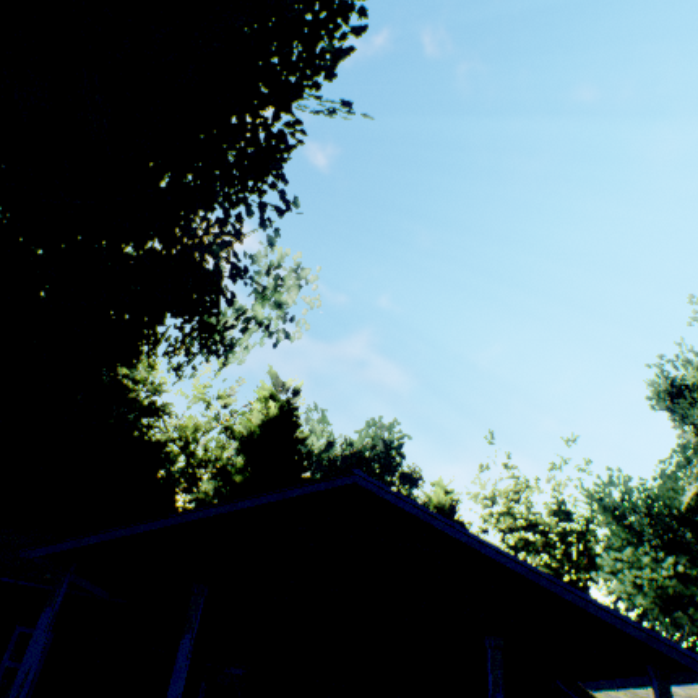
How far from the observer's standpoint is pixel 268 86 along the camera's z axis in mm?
16342

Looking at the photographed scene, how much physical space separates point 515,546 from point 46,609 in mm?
50638

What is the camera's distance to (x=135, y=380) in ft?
114

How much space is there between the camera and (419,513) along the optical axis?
9.55 m

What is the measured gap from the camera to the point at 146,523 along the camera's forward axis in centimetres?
908

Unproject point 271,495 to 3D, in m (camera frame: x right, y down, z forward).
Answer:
(-1.49, 2.66, 9.52)

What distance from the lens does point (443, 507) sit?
2268 inches

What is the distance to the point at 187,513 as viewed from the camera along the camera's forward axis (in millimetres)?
9206

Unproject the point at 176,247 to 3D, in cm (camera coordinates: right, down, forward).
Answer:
(-994, -575, 2812)

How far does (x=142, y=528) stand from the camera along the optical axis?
9027 millimetres

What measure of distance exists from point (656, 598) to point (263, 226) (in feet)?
110

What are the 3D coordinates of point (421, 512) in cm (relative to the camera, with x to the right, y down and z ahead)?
(118, 287, 957)

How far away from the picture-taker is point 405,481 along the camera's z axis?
245ft

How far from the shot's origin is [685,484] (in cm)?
3227

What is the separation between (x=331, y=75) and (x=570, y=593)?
566 inches
